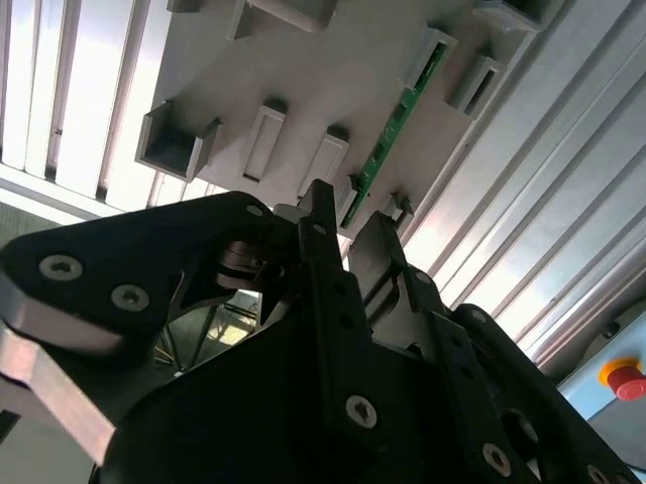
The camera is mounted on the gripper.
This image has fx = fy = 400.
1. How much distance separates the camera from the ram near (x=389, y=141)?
That's 264 mm.
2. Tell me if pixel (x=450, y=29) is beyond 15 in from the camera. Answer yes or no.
No.
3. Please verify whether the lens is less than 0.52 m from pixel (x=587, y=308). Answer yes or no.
Yes.
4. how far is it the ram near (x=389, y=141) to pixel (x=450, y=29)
~78 mm
